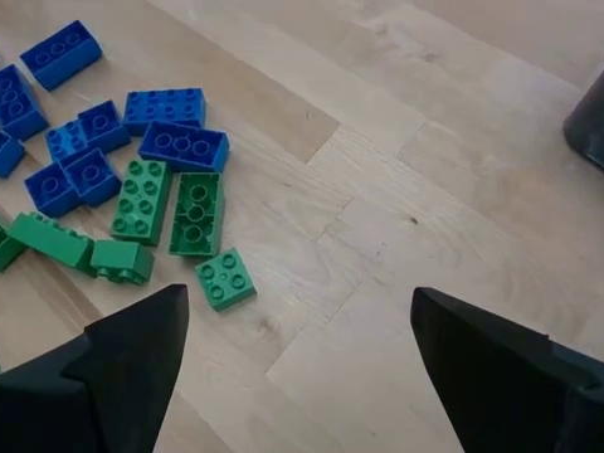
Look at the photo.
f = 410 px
From the end effector fingertips to the blue bricks at (165, 108) it is 27 centimeters.
